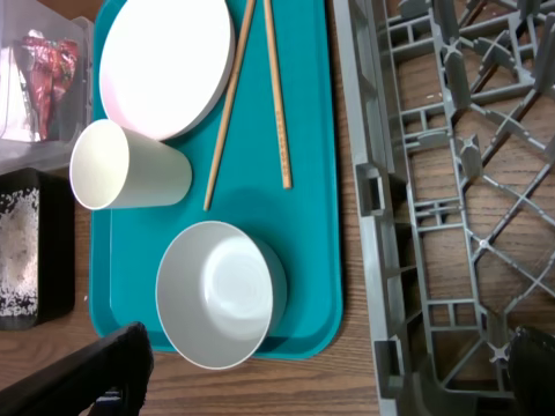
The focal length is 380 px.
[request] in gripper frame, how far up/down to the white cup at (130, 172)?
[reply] down: 3.0 centimeters
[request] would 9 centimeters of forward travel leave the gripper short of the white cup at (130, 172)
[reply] yes
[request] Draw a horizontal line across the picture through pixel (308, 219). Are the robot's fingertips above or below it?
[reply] below
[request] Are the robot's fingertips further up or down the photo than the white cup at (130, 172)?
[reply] down
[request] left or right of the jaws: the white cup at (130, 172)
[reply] left
